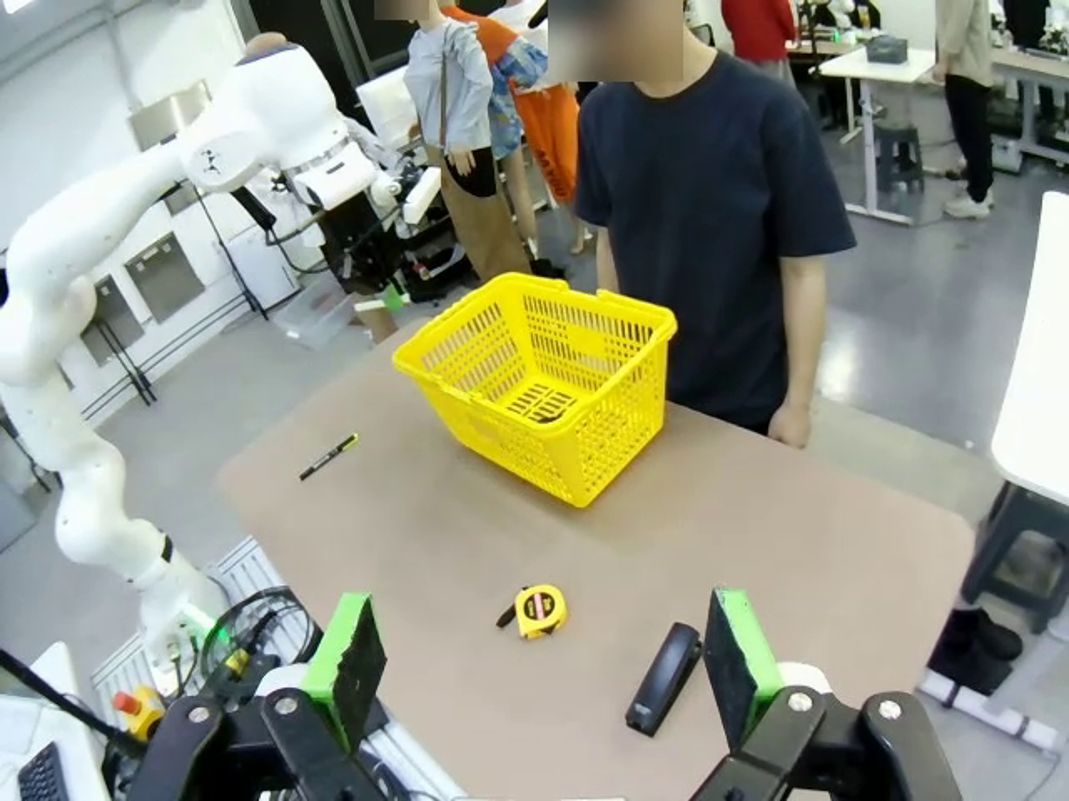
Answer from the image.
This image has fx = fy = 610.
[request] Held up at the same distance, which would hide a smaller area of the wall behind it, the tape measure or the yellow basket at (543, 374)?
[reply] the tape measure
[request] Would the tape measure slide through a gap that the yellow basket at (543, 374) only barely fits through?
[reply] yes
